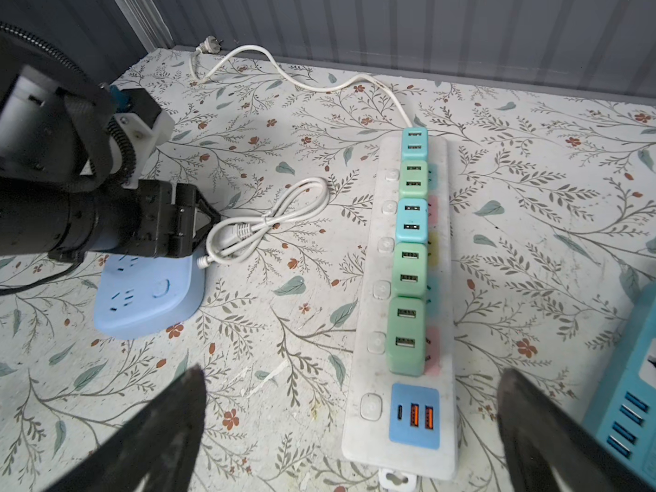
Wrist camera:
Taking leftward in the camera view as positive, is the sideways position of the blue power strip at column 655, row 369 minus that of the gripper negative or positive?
negative
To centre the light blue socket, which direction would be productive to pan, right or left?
left
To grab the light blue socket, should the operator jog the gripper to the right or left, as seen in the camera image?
left
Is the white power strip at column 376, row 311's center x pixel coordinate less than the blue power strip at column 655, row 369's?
yes
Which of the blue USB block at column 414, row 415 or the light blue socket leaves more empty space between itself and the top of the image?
the blue USB block
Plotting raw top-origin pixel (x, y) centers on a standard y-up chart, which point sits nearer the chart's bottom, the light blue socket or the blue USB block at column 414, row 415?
the light blue socket
